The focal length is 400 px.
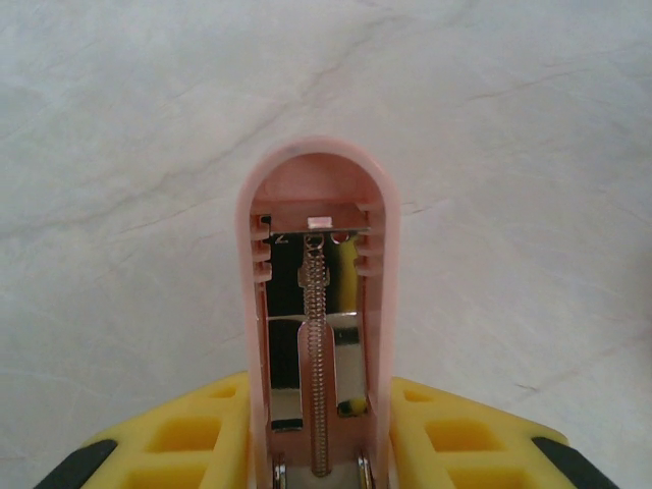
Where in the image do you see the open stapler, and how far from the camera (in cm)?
[316, 194], 7.1 cm

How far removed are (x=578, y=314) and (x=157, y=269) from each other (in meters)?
0.166

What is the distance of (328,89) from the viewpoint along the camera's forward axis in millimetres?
185

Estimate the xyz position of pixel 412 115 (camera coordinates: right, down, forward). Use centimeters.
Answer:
(4.2, -5.9, 18.2)

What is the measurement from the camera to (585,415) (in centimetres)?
14.4

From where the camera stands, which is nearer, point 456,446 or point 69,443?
point 456,446

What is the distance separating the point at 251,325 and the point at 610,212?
17.2cm

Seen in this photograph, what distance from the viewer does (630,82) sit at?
0.192m

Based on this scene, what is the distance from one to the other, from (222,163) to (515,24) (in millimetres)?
163

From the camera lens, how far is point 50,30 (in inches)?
7.50

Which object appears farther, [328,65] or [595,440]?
[328,65]

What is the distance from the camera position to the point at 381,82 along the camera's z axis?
0.613 feet

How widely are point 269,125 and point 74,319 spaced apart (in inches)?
4.35

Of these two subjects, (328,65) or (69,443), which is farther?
(328,65)

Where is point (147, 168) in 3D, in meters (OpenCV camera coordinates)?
(-0.073, -0.033, 0.169)

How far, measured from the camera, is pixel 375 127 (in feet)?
0.587

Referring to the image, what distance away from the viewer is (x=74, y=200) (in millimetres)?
164

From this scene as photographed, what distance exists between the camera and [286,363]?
0.076 meters
